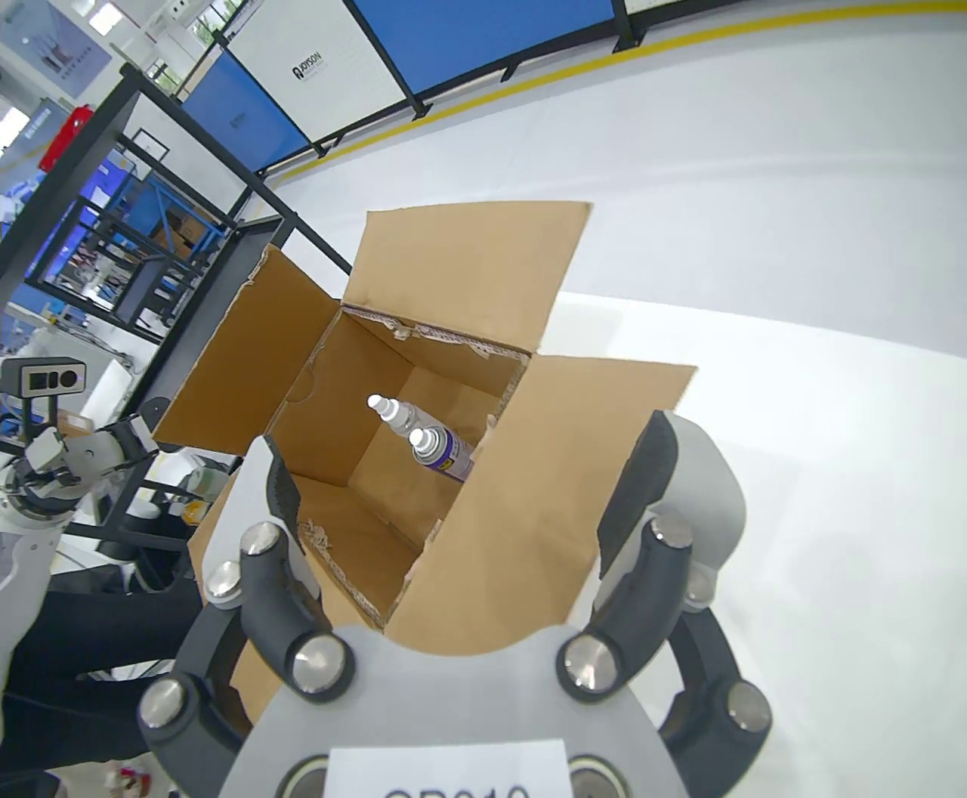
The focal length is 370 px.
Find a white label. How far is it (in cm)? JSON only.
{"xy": [505, 768], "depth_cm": 4.5}
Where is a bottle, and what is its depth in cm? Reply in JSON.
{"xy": [438, 450], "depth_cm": 36.0}
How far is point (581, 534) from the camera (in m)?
0.190
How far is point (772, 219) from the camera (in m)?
0.958
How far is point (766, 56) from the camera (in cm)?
118.9
